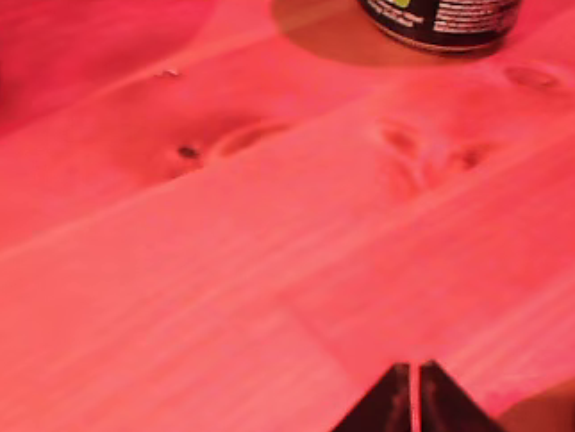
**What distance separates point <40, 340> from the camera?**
203 mm

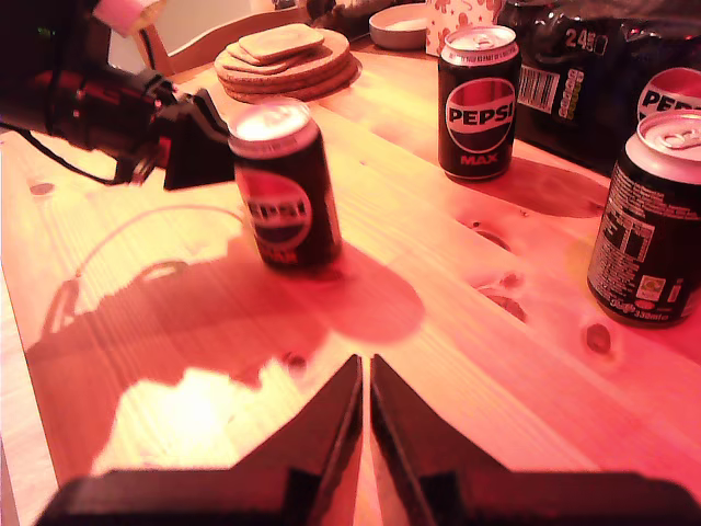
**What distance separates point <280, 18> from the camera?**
816 mm

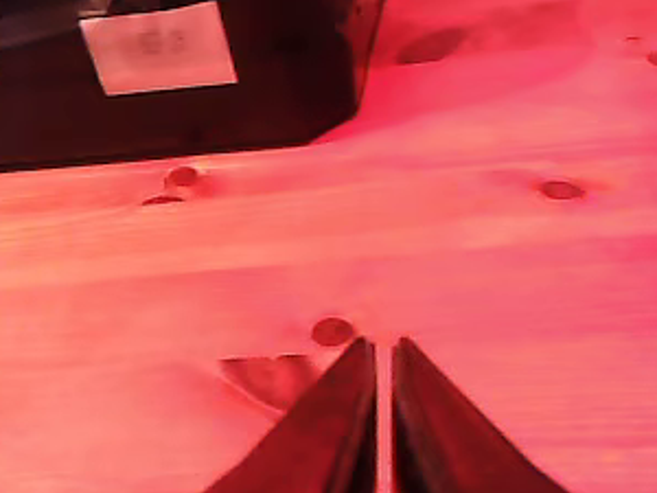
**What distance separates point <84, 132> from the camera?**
446 mm

